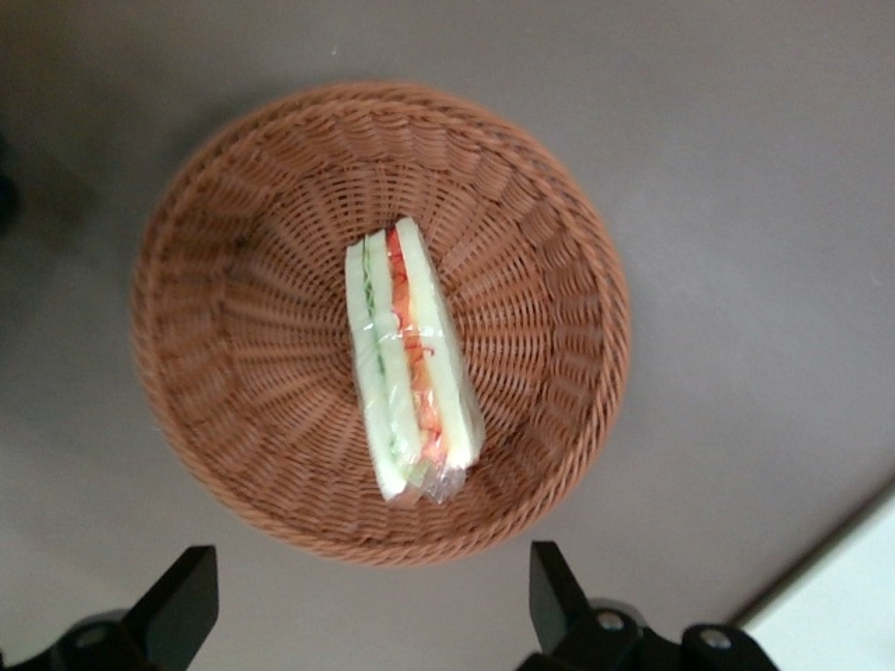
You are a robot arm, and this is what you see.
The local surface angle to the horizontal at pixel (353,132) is 61 deg.
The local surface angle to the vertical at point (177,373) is 30 deg.
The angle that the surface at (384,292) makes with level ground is 41 deg.
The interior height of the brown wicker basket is 5 centimetres.
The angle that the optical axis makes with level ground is 76 deg.
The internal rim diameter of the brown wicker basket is 27 centimetres.
